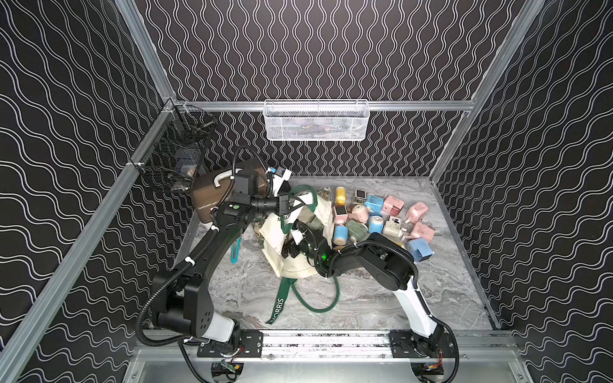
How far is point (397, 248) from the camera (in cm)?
60.0
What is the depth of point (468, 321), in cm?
80.6
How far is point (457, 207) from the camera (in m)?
1.085
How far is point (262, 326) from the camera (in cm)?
79.8
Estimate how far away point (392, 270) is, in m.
0.563
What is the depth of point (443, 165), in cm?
117.3
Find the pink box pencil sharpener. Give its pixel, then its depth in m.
(392, 205), 1.055 m
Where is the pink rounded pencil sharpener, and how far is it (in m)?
(415, 213), 1.005 m
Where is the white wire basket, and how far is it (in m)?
(322, 118), 0.610 m
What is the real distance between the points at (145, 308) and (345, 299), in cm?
63.5
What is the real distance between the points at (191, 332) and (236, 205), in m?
0.293
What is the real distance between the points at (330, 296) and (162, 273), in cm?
58.1
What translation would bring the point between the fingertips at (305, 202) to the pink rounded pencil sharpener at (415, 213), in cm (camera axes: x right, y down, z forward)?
46.2, 4.4, 24.5
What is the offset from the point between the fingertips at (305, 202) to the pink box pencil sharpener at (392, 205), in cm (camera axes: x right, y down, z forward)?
38.1, 1.1, 29.5
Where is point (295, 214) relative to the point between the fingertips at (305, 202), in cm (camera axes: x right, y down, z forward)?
-3.1, 3.9, -1.1
